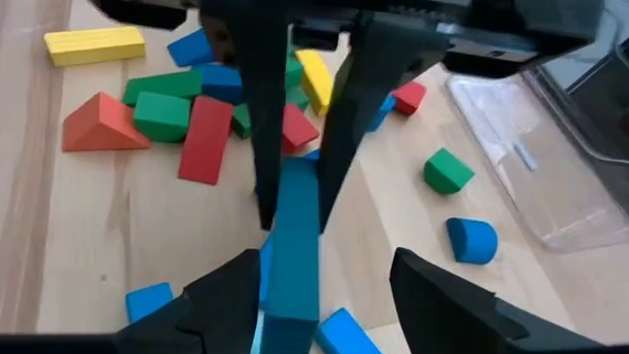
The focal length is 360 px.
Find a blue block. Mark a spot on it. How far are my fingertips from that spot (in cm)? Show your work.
Where the fingertips would meet: at (333, 261), depth ≈ 10.9 cm
Blue block: at (472, 233), depth ≈ 28.6 cm
Forward = object depth - fingertip depth = 28.6 - 10.9 = 17.7 cm
Right of the fingertips ≈ 12.9 cm
Down from the fingertips ≈ 0.8 cm
Straight-line distance = sqrt(forward^2 + right^2 + down^2) = sqrt(17.7^2 + 12.9^2 + 0.8^2) = 21.9 cm
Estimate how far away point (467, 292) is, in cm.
7.7
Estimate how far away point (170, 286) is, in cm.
22.5
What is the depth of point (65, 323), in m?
0.199
